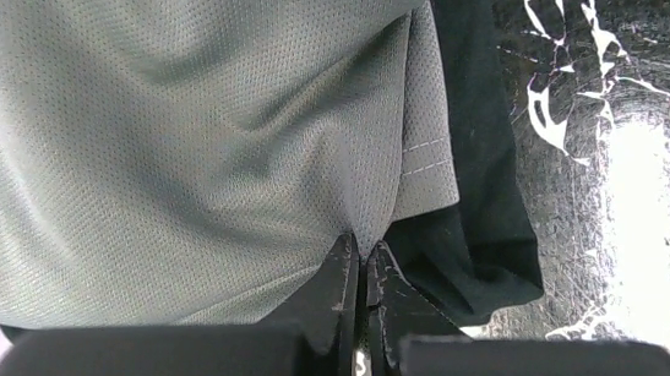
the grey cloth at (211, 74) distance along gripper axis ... 4 cm
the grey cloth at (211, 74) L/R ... left
